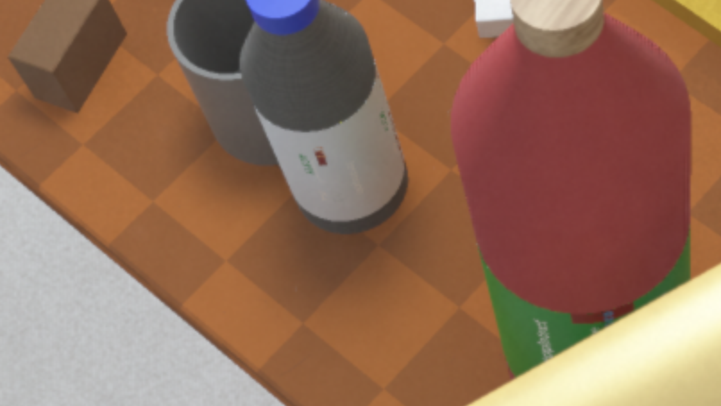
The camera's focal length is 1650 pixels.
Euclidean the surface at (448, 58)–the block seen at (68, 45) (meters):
0.201
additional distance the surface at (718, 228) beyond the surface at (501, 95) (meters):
0.257
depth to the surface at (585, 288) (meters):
0.625
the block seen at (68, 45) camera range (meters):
0.891
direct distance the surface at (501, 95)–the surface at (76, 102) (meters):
0.404
